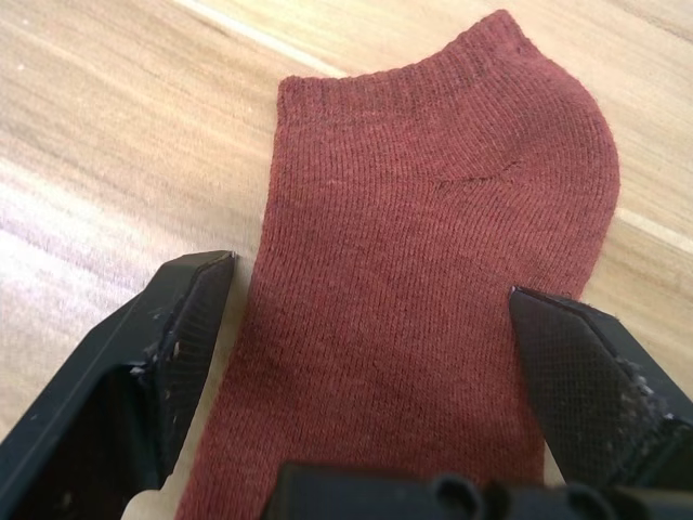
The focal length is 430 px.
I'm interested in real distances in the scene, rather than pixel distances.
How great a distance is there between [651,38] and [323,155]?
0.361 ft

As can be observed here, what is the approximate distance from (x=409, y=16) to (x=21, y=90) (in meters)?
0.108

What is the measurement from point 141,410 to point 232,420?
0.105 ft

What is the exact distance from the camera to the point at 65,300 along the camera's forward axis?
99 mm

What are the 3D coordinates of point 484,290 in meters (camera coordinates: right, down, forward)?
(0.033, 0.007, 0.101)

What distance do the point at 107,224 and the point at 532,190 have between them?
107mm

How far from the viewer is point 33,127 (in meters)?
0.109

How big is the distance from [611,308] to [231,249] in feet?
0.322

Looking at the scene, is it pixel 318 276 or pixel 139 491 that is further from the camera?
pixel 318 276

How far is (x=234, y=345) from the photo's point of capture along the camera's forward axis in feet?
0.321

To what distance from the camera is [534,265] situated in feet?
0.343

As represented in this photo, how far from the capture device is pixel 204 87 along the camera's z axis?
0.115 meters

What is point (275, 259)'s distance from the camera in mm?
97

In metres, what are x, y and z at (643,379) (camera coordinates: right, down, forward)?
(0.045, 0.018, 0.064)

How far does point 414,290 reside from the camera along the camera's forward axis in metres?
0.099

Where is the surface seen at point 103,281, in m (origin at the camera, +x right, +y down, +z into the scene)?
(-0.058, 0.004, 0.101)

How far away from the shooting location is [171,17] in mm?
119

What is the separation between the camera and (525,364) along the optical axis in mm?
95

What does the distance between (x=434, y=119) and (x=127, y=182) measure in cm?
8.1

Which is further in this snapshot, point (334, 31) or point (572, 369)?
point (334, 31)
